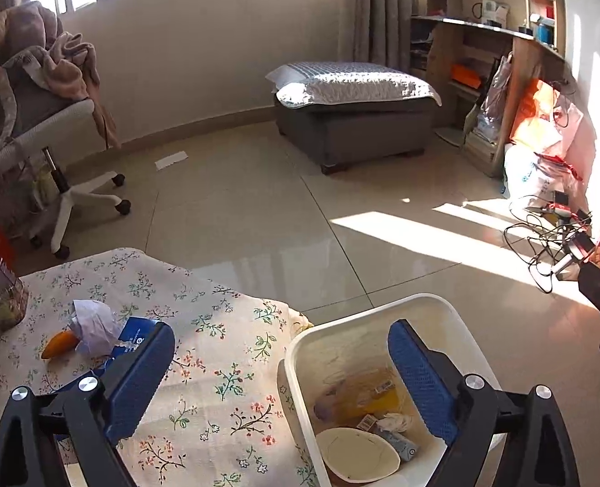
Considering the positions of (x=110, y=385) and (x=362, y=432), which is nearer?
(x=110, y=385)

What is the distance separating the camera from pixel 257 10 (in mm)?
1141

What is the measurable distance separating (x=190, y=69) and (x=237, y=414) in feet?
5.465

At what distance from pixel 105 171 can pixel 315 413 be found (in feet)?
5.404

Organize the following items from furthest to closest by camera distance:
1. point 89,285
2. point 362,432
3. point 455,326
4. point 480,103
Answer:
point 480,103 > point 89,285 > point 362,432 > point 455,326

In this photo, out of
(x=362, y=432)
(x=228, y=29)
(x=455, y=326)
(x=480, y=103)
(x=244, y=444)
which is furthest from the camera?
(x=228, y=29)

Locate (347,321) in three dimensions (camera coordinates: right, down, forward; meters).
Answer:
(0.056, 0.090, 0.314)

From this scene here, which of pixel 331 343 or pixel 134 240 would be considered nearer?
pixel 331 343

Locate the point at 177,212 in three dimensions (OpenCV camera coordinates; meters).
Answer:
(-0.447, -0.114, 0.951)

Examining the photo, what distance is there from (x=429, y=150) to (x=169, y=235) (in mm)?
1229

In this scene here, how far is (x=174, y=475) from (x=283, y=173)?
3.449 ft

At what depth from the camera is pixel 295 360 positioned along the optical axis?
0.966 ft

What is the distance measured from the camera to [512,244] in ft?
2.465

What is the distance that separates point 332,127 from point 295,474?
97.7 cm

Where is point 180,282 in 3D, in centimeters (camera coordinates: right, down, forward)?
(-18.5, 6.0, 40.4)

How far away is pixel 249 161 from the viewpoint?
3.952 feet

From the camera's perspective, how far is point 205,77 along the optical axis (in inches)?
52.77

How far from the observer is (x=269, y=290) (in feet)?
2.257

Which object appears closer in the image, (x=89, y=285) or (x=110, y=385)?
(x=110, y=385)

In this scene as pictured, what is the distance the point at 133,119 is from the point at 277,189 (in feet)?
3.724

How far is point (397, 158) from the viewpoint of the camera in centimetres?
117.7

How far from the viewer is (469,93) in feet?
3.870

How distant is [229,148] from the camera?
1.331 m
